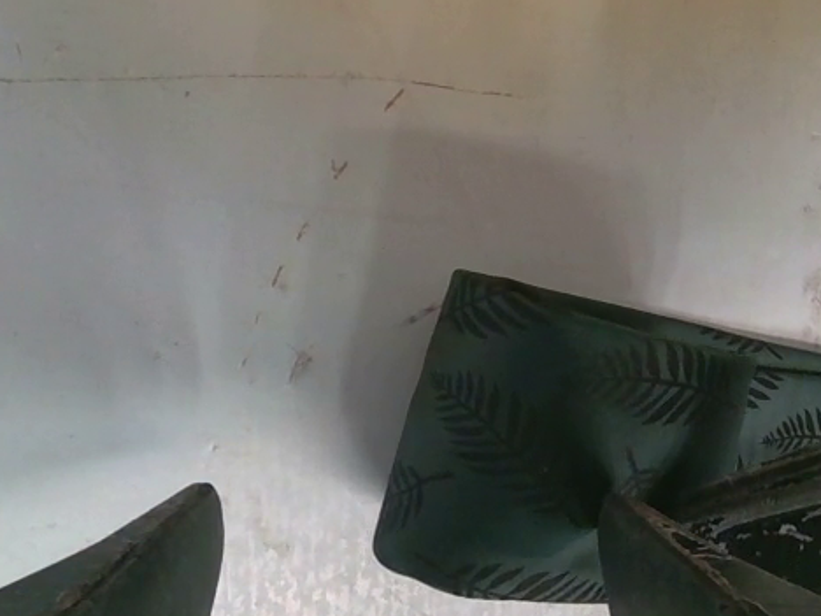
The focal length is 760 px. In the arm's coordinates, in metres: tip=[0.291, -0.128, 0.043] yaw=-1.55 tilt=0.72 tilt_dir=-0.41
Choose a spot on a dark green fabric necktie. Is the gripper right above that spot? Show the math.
Dark green fabric necktie: pixel (588, 399)
Where the gripper would land: (399, 504)
Error right in the picture ~ 0.031 m
Error up in the picture ~ 0.023 m
Picture right, in the arm's axes = (cos(yaw), sin(yaw)) = (cos(-1.55), sin(-1.55)) = (0.021, -1.000)
Picture up, in the arm's axes = (-sin(yaw), cos(yaw)) = (1.000, 0.021)
Move = error right * picture right + error up * picture up = 0.031 * (0.021, -1.000) + 0.023 * (1.000, 0.021) = (0.024, -0.031) m
Goal = tip + move = (0.291, -0.128) + (0.024, -0.031) = (0.315, -0.159) m
Length of the move = sqrt(0.024**2 + (-0.031)**2) = 0.039 m
Lined up (within 0.02 m)? 0.039 >= 0.02, so no
